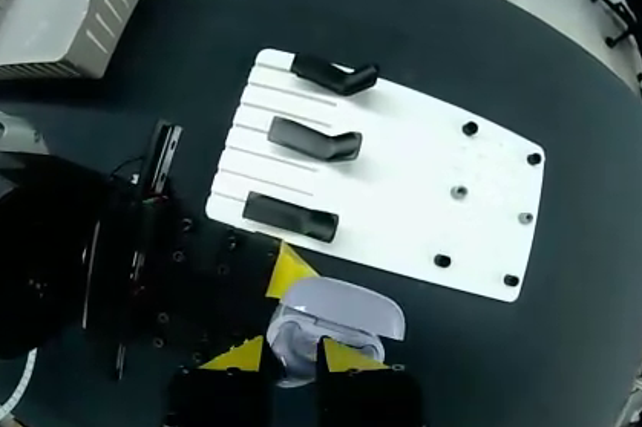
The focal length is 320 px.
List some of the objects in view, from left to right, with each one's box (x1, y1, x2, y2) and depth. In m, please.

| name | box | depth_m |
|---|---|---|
| white plastic board | [207, 49, 545, 302] | 0.256 |
| black plastic handle | [242, 191, 339, 243] | 0.226 |
| black plastic handle | [268, 116, 362, 162] | 0.234 |
| black plastic handle | [291, 54, 378, 96] | 0.238 |

